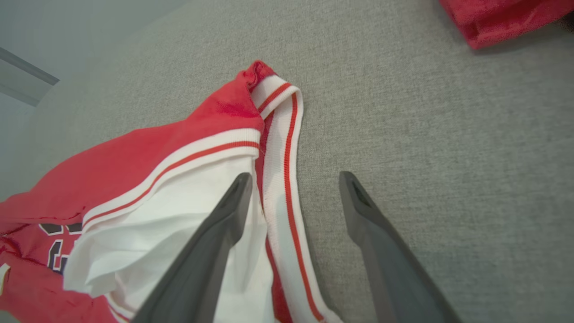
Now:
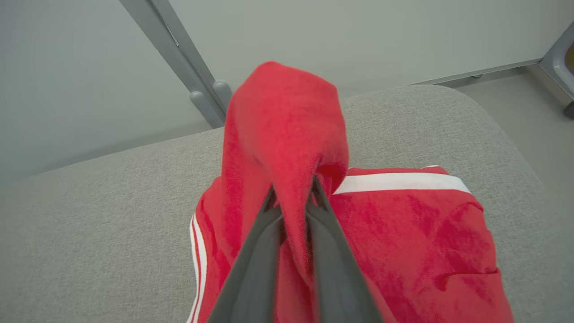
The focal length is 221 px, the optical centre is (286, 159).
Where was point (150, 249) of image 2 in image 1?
[256, 12]
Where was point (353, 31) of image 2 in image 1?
out of view
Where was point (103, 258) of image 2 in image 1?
[209, 34]
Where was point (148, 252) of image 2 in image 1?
[255, 15]
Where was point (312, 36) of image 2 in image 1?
out of view
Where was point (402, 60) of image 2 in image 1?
out of view
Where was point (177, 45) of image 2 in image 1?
out of view
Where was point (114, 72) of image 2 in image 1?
out of view
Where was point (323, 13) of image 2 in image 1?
out of view
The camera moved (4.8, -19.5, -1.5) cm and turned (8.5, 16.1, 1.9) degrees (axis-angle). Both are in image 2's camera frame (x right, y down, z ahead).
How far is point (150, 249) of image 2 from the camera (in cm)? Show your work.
Match in image 1: (256, 12)
Lens distortion: small
Corrected for the turn = (256, 12) rotated by (-8.5, -16.1, -1.9) degrees = (189, 48)
Disparity in y = 48 - 249 = -201 px
Pixels from centre = 48 - 159 = -111 px
Depth = (focal length × move down - pixels from centre × move ahead) / disparity = (221 × (-19.5) - (-111) × (-1.5)) / (-201) = (-4309.5 - 166.5) / (-201) = -4476 / (-201) = 22.3 cm
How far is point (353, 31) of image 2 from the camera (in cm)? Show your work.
Match in image 1: out of view, so can't triangulate
Depth ≈ 43.6 cm
